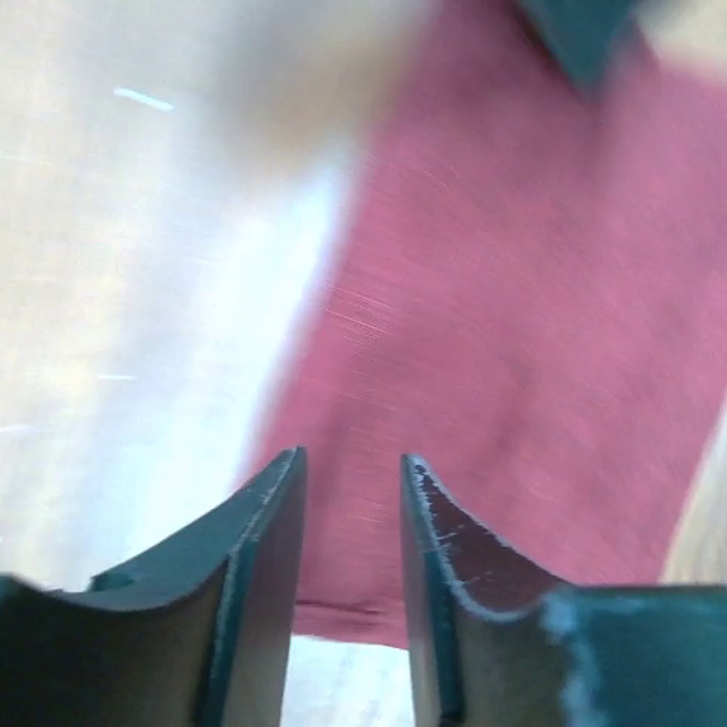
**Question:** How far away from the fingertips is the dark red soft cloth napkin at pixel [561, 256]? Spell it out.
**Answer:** Thirteen centimetres

